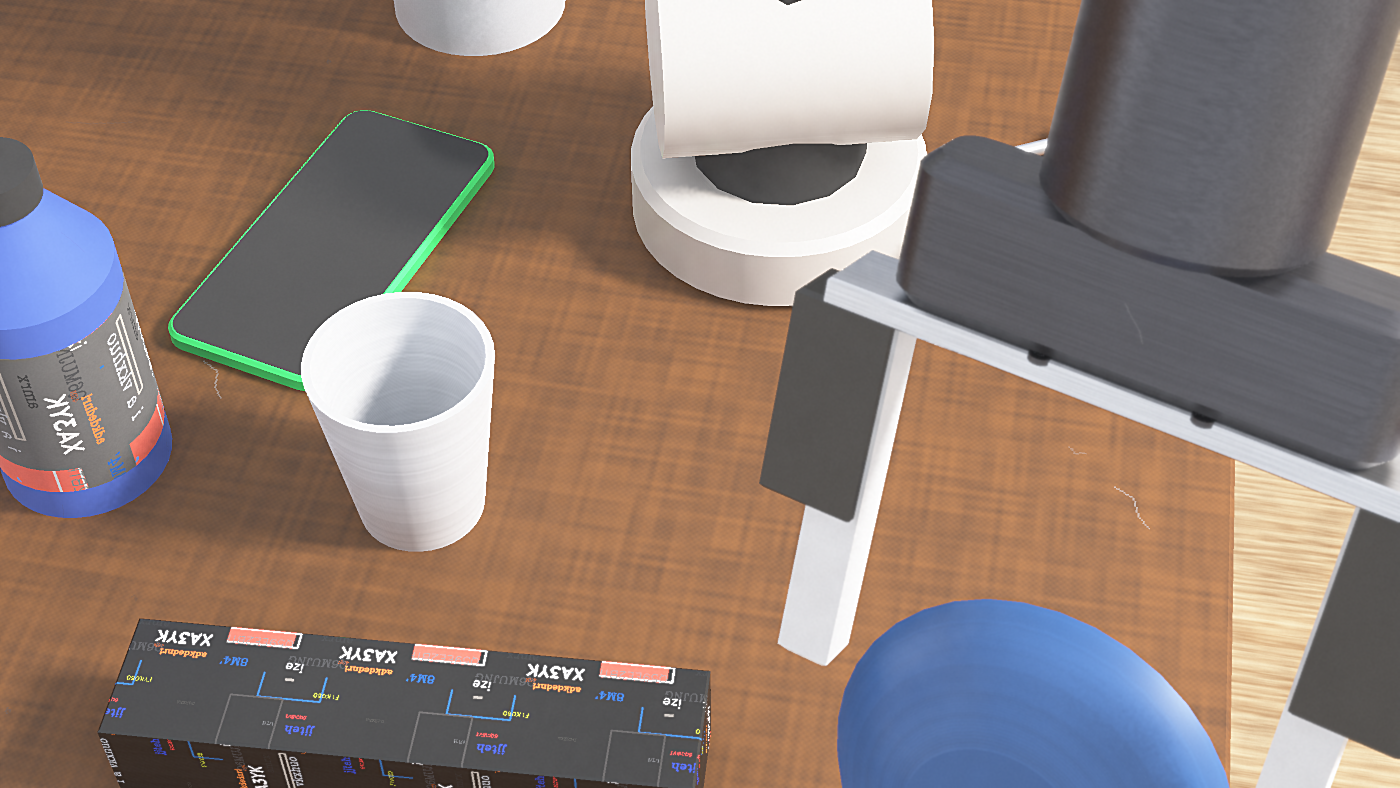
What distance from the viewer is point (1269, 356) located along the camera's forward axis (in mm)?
371

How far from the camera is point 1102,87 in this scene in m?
0.36

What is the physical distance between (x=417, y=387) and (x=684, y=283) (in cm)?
13.6

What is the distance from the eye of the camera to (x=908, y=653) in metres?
0.45

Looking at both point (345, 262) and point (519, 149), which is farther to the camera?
point (519, 149)

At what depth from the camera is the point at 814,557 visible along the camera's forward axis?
44.9 centimetres

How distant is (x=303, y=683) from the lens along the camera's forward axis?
0.65m

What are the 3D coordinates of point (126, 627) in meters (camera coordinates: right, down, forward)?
(-0.200, 0.082, 0.707)

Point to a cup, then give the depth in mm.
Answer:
(403, 384), 732 mm

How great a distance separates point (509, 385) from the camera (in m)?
0.78

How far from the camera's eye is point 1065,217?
0.37 metres

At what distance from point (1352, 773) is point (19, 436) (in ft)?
4.00

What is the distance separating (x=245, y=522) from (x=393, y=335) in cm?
9.1

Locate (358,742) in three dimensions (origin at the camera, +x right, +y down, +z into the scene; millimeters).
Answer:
(-107, 109, 632)

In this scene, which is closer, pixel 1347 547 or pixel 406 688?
pixel 1347 547

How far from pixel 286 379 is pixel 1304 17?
20.31 inches

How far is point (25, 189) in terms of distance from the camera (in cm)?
65.4

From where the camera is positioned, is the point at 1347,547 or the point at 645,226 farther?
the point at 645,226
